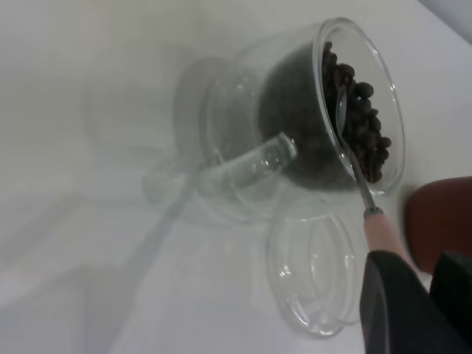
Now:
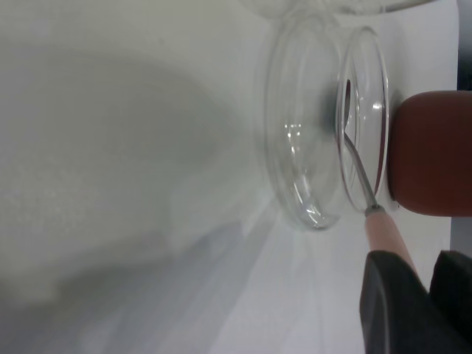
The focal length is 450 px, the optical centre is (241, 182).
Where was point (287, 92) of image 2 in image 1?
[294, 251]
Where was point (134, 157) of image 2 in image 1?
[206, 336]
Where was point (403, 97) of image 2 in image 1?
[415, 187]
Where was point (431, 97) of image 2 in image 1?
[431, 190]
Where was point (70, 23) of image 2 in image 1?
[168, 291]
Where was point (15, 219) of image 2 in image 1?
out of view
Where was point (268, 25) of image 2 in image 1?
[270, 222]
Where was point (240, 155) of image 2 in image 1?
[267, 306]
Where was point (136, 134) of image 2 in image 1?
[205, 324]
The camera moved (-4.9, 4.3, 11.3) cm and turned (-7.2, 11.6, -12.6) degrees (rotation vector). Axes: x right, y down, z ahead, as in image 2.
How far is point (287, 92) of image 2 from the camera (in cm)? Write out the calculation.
In image 1: (294, 251)
Lens distortion: small
Corrected for the turn = (294, 251) rotated by (7.2, -11.6, 12.6) degrees = (193, 194)
Parallax in y = 194 - 92 = 102 px
Pixels from centre = 194 - 182 = 12 px
Depth = (focal length * move down - pixels from centre * move ahead) / parallax = (450 * 4.3 - 12 * 11.3) / 102 = (1935 - 135.6) / 102 = 1799.4 / 102 = 17.6 cm
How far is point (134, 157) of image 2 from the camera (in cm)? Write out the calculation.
In image 1: (206, 336)
Lens distortion: small
Corrected for the turn = (206, 336) rotated by (7.2, -11.6, 12.6) degrees = (87, 259)
Parallax in y = 259 - 157 = 102 px
Pixels from centre = 259 - 182 = 77 px
Depth = (focal length * move down - pixels from centre * move ahead) / parallax = (450 * 4.3 - 77 * 11.3) / 102 = (1935 - 870.1) / 102 = 1064.9 / 102 = 10.4 cm
